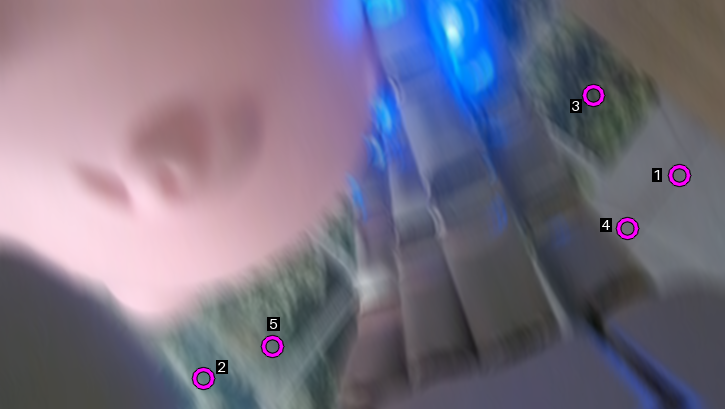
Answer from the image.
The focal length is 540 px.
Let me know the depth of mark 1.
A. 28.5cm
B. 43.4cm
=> B. 43.4cm
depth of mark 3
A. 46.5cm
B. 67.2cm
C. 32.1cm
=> A. 46.5cm
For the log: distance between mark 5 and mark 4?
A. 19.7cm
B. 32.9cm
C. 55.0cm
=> B. 32.9cm
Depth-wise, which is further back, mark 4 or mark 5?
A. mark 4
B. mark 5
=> B. mark 5
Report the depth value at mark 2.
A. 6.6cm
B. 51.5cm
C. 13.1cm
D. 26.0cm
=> B. 51.5cm
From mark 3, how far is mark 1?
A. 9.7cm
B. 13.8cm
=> A. 9.7cm
